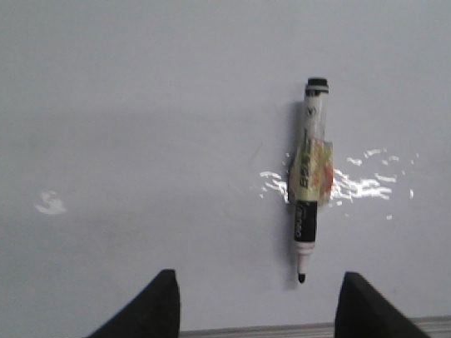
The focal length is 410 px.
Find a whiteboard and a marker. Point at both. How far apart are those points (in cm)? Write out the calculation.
Whiteboard: at (147, 116), depth: about 27.9 cm
Marker: at (315, 97), depth: about 25.4 cm
Difference across the image: about 11.1 cm
Depth difference = 27.9 - 25.4 = 2.5 cm
Total distance = sqrt(difference across the image^2 + depth difference^2) = sqrt(11.1^2 + 2.5^2) = 11.4 cm
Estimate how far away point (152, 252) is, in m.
0.28
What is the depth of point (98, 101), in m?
0.28
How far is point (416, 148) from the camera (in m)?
0.29
